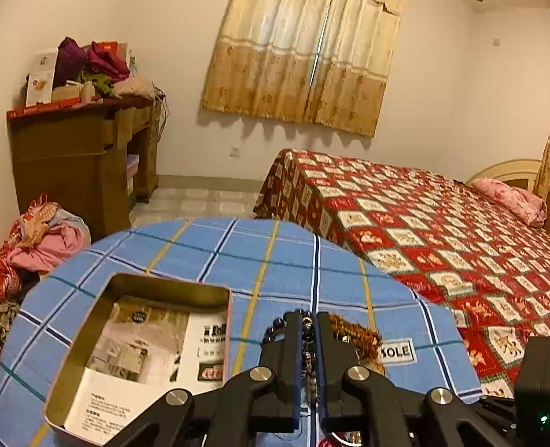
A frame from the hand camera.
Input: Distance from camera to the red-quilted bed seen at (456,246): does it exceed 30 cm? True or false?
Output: True.
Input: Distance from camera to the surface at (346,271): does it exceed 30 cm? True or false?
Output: True.
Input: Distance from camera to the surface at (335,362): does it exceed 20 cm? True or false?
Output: False.
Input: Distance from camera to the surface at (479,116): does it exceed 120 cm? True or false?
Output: True.
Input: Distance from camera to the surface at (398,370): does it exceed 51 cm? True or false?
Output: False.
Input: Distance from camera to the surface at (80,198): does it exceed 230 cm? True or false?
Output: False.
